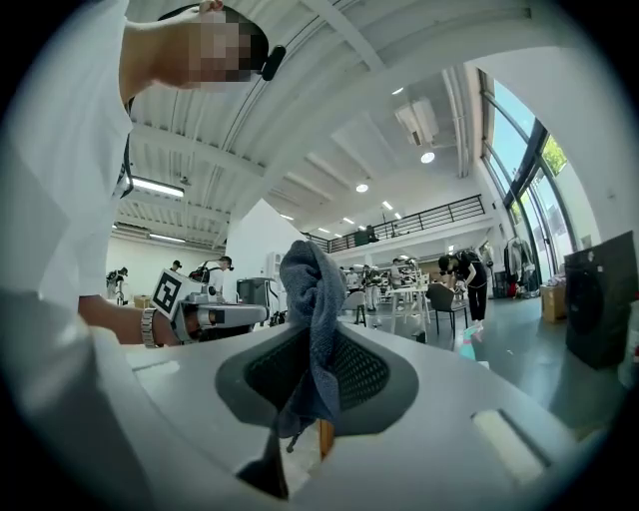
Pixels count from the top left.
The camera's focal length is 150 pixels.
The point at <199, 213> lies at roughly 2.89 meters from the camera.
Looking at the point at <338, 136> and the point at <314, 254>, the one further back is the point at <338, 136>.
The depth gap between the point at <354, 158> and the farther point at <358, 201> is 1.99 meters.
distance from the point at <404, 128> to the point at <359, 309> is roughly 5.18 meters
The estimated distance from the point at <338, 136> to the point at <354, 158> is 1.32 meters.
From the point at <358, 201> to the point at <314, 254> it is 8.28 meters.
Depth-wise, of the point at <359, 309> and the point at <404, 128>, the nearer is the point at <359, 309>.
